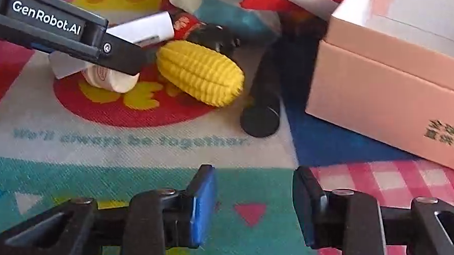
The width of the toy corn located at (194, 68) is 3 cm.
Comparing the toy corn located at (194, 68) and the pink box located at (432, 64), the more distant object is the toy corn.
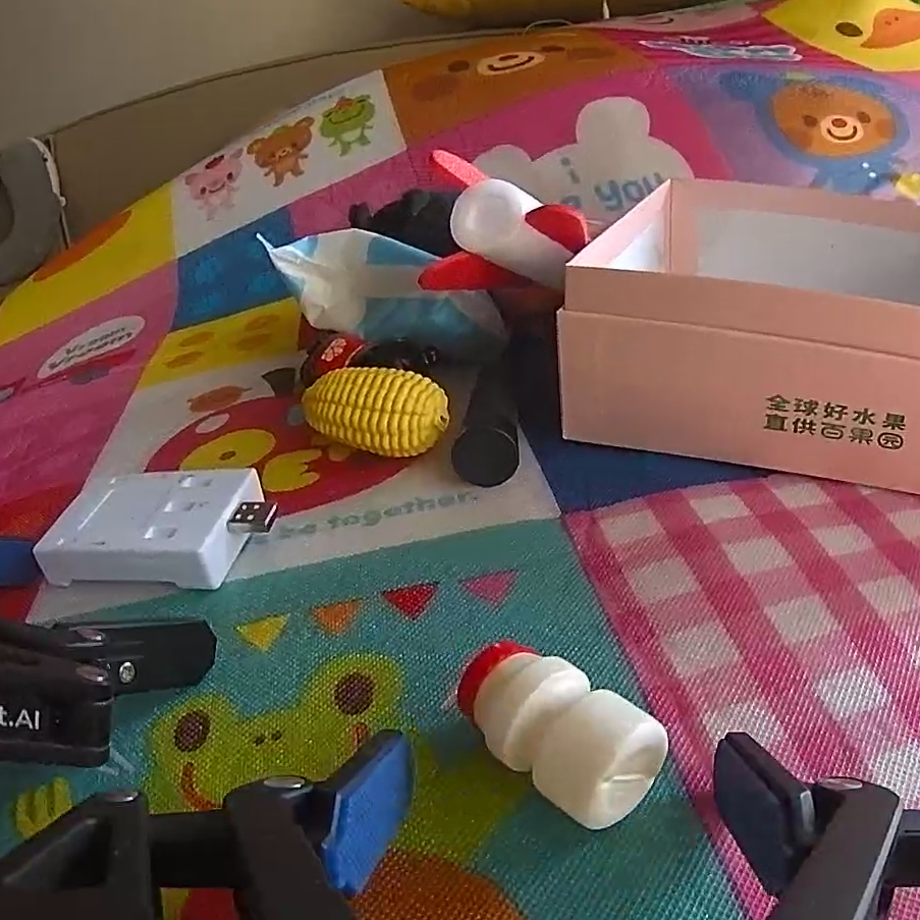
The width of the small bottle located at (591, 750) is 2 cm.
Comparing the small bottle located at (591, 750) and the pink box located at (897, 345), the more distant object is the pink box.
